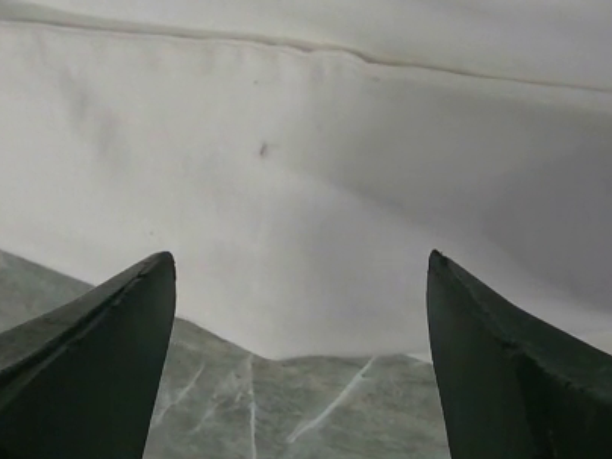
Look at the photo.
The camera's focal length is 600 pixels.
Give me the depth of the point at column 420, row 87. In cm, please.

about 16.1cm

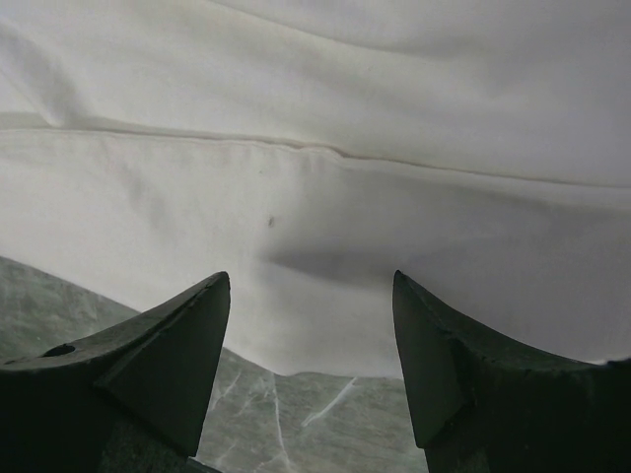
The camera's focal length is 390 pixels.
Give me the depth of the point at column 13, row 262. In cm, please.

about 25.6cm

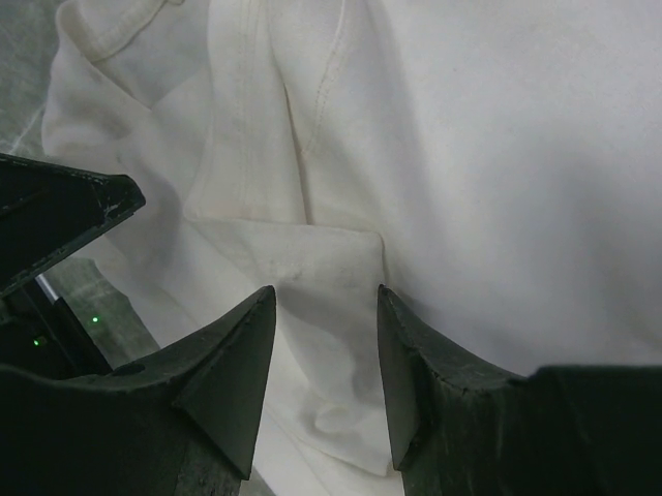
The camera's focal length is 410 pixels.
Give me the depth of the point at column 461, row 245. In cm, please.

about 13.5cm

